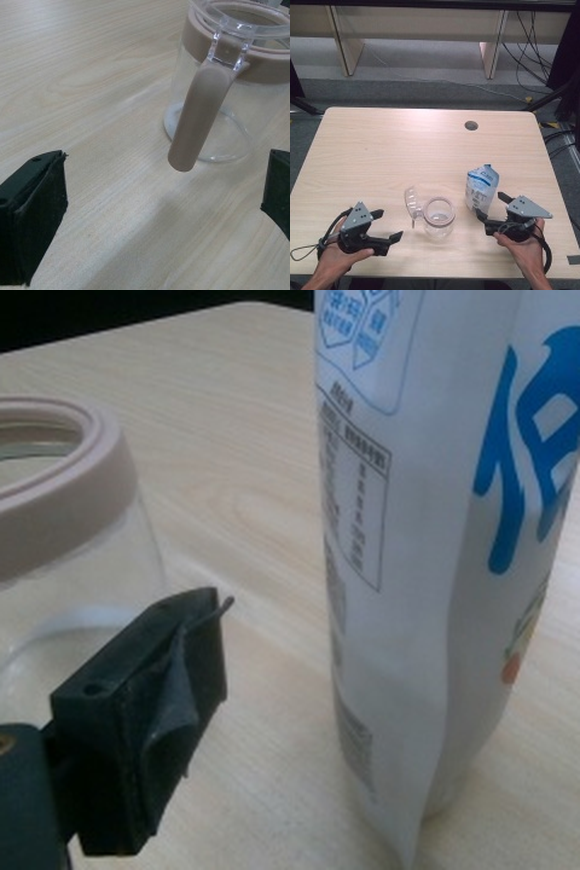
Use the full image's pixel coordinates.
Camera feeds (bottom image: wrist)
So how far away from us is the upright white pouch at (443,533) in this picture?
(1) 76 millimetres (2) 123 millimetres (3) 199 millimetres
(1)
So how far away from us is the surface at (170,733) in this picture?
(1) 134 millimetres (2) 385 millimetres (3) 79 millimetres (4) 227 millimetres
(3)
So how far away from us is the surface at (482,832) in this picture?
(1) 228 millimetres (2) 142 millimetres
(2)
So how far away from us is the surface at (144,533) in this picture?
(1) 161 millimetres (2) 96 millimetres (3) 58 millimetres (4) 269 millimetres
(1)
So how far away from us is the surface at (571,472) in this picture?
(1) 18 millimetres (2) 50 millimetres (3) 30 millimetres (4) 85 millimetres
(4)
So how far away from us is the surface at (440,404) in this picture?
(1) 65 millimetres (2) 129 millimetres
(1)
